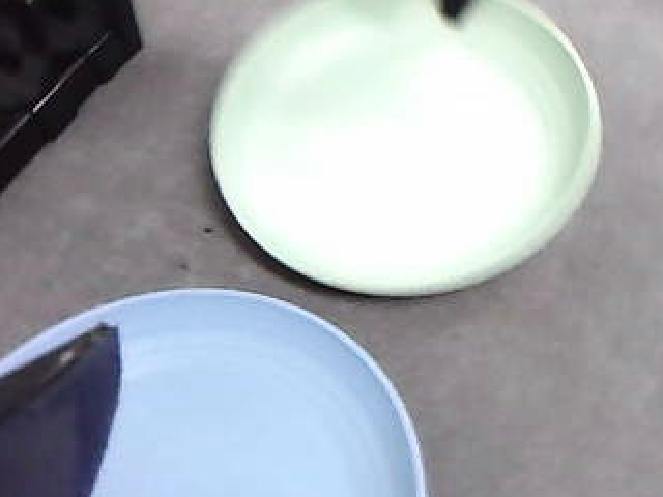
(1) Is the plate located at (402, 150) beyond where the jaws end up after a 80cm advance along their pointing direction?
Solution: no
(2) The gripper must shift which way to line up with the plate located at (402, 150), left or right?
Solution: left
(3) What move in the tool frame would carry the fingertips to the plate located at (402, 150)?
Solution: left 2.0cm; down 10.6cm; forward 37.7cm
